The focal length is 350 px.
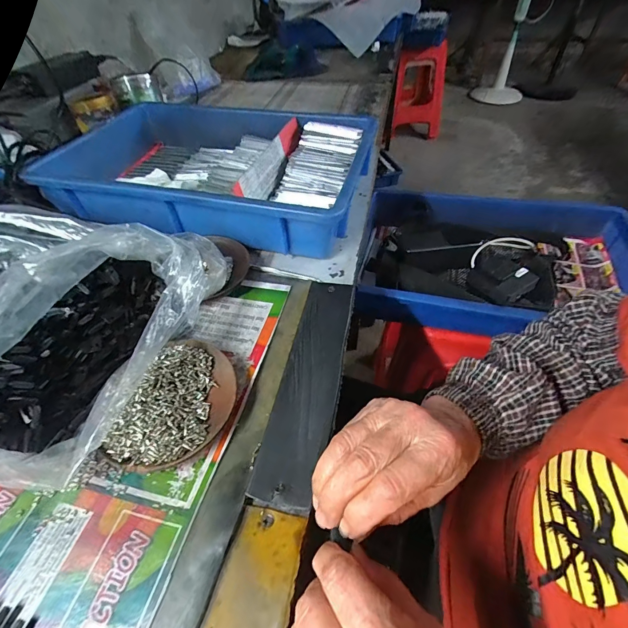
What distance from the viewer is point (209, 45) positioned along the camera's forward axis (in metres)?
1.097

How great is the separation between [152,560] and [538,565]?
0.248 metres

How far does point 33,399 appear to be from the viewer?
10.67 inches

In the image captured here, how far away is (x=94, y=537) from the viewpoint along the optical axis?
23.8 centimetres

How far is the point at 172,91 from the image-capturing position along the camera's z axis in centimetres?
88.3

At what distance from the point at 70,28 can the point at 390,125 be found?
5.987ft

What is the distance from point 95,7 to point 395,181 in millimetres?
1519

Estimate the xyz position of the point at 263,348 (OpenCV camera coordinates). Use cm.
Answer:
(-5.0, 3.4, 33.9)

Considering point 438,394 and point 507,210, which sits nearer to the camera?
point 438,394

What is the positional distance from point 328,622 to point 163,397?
0.193 meters

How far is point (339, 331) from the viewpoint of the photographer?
344 mm

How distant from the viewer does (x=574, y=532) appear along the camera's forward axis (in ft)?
0.653

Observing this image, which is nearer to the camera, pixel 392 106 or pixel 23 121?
pixel 23 121

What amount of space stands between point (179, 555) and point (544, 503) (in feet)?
0.797

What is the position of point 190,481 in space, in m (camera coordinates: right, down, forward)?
(-0.092, 0.125, 0.258)

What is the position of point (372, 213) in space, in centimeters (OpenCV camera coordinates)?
(11.8, -20.3, 69.6)

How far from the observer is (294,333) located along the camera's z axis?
0.353m

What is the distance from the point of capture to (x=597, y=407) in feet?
0.772

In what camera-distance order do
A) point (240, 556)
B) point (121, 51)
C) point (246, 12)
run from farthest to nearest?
point (246, 12), point (121, 51), point (240, 556)

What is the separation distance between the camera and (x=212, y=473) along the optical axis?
25.9cm

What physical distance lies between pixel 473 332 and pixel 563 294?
0.186 meters

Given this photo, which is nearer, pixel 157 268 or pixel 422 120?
pixel 157 268

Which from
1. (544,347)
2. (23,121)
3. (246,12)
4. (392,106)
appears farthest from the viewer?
(392,106)
